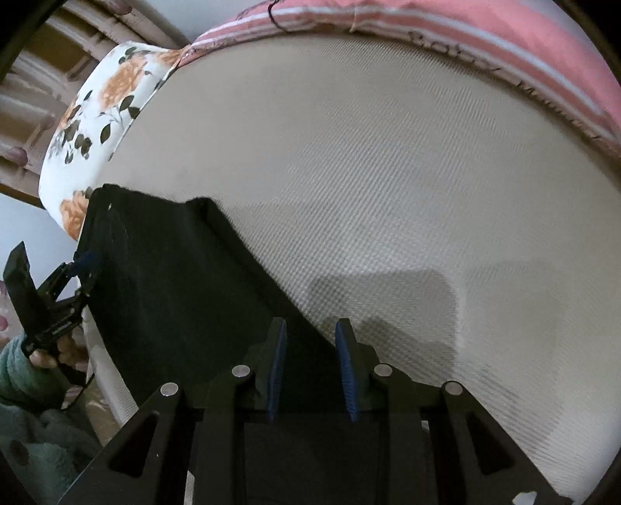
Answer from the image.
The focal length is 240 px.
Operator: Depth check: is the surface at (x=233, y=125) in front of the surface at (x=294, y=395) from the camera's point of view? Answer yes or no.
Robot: no
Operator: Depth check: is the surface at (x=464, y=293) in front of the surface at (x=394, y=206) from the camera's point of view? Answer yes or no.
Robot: yes
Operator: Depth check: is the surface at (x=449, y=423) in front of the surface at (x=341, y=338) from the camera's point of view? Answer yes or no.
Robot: yes
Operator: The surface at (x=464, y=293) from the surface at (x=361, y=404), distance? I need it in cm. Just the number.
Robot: 9.5
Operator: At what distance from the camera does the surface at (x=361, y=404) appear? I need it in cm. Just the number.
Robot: 6.7
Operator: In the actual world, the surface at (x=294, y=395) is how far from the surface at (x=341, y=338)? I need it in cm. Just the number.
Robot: 6.5
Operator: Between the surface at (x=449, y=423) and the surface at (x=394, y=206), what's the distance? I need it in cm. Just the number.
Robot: 12.6
